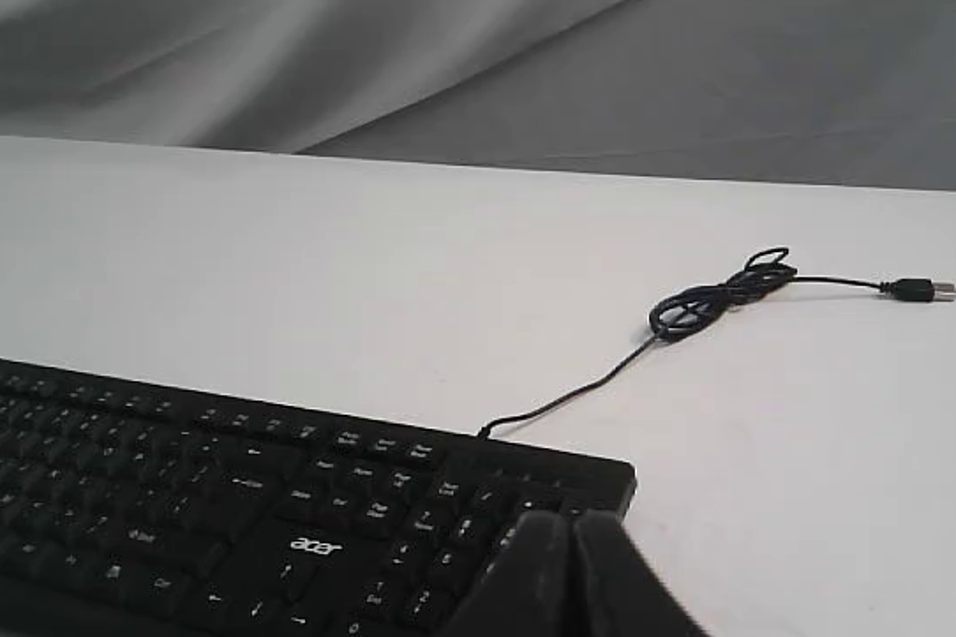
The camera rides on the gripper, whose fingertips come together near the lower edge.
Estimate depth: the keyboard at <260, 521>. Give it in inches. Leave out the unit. 14.5
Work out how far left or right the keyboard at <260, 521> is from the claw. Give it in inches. 4.9 to the left
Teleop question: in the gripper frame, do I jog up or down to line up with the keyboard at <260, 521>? down
